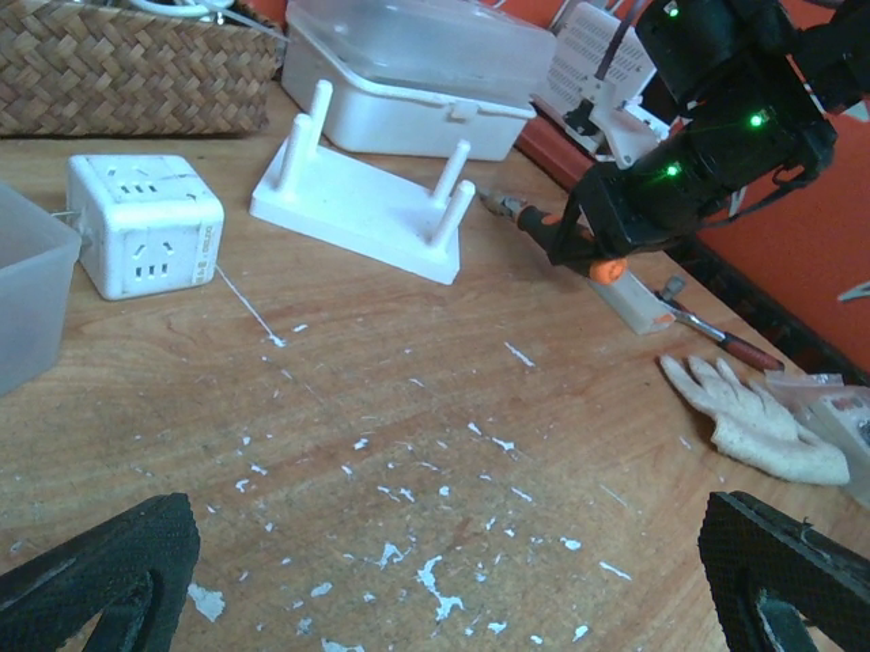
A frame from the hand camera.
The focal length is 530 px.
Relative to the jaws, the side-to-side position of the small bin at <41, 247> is 16 cm to the left.
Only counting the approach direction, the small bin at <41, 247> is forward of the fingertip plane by 12 cm.
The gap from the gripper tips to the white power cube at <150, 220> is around 23 cm.
